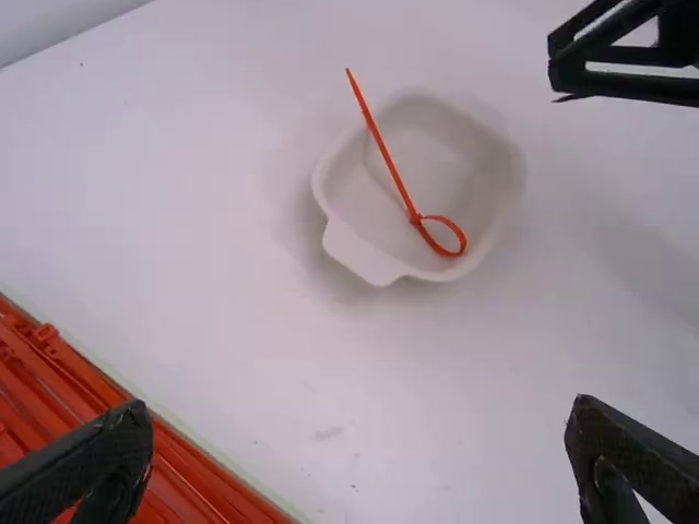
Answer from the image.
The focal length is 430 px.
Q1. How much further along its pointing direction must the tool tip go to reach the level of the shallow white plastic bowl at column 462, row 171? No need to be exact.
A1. 33 cm

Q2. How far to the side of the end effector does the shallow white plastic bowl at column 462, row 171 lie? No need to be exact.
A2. right: 10 cm

